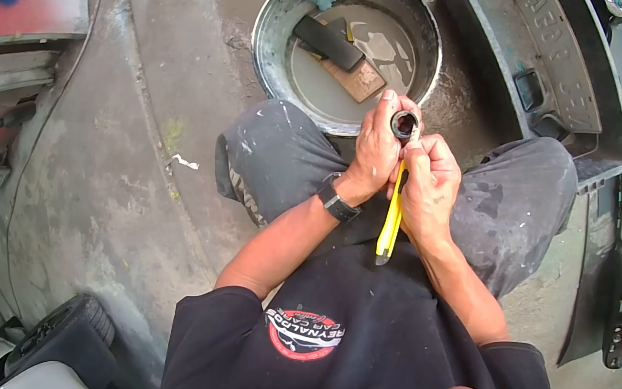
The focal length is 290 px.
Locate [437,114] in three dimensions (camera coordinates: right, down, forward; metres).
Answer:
(0.313, -0.209, 0.672)

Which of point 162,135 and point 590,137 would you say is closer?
point 590,137

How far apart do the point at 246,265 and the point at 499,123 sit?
2.094 ft

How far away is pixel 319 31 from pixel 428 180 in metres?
0.41

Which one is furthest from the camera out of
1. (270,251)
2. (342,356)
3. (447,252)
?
(270,251)

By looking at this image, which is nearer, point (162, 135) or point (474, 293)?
point (474, 293)

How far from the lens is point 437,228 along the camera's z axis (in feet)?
0.96

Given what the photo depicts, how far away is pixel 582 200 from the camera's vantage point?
0.60 m

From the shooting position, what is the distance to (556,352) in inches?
27.85

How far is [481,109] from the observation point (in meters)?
0.62

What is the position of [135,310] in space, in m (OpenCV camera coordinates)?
(-0.902, 0.545, 1.198)

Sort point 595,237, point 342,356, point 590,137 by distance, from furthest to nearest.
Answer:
point 595,237 → point 590,137 → point 342,356

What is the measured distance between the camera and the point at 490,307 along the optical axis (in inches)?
12.56

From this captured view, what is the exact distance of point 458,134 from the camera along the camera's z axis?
67.5 cm

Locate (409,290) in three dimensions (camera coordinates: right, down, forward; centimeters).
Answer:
(11.9, 11.5, 32.7)

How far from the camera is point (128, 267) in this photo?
107.0 centimetres

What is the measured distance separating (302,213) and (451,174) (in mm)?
183

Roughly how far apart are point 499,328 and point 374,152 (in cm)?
30.1

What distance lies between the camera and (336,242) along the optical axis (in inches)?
16.79

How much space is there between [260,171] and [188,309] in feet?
0.64

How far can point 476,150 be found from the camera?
66.6 centimetres

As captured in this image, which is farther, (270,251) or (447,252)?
(270,251)

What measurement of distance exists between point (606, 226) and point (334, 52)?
95.3 cm
